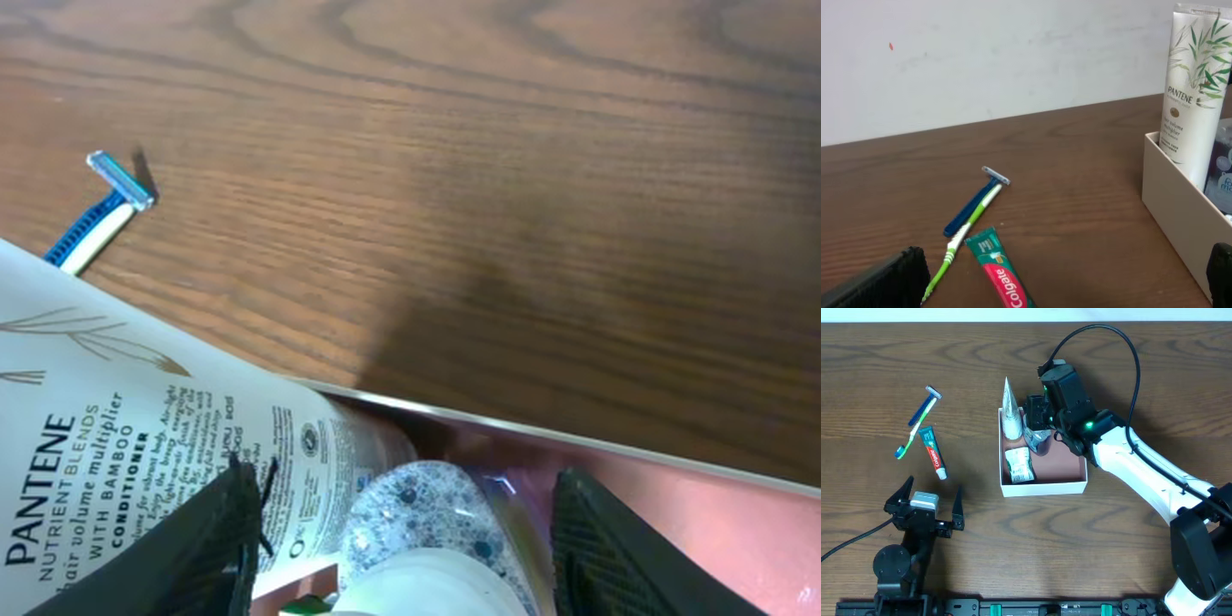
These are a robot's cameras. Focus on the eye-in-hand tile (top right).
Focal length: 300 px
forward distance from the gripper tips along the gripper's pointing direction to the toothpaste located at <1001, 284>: 0.113 m
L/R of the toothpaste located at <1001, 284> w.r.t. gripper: left
